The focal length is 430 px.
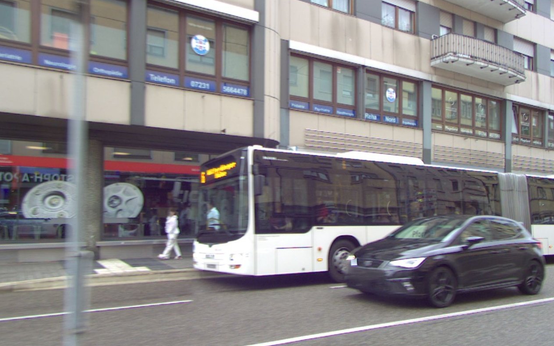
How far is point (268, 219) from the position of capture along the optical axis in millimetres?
9448

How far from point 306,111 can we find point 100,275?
894 centimetres

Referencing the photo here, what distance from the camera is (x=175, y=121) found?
1168cm

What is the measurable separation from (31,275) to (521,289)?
10395 mm

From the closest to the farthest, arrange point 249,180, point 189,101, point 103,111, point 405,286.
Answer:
point 405,286
point 249,180
point 103,111
point 189,101

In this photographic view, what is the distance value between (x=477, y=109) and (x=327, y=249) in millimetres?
17636

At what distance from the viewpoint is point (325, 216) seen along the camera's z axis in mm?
9877

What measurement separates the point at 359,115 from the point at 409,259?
10445 mm

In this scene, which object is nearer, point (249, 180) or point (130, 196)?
point (249, 180)

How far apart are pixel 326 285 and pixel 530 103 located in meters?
19.5

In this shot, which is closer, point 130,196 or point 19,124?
point 19,124

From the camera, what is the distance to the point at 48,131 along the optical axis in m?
11.0

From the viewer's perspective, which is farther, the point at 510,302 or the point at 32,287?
the point at 32,287

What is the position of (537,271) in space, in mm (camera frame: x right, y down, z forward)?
(4946, 1804, 8316)

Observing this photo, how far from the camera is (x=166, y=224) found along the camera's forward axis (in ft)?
39.3

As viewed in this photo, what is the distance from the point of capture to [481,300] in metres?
7.44

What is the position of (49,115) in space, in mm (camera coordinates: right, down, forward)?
(-5311, -1287, 10027)

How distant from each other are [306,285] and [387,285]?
248 cm

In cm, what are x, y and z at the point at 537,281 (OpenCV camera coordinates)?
(487, 196, 817)

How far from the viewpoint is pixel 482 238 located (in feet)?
26.6

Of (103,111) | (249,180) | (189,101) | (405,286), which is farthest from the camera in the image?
(189,101)

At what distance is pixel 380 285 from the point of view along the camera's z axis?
7571mm

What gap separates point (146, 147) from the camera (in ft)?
41.0
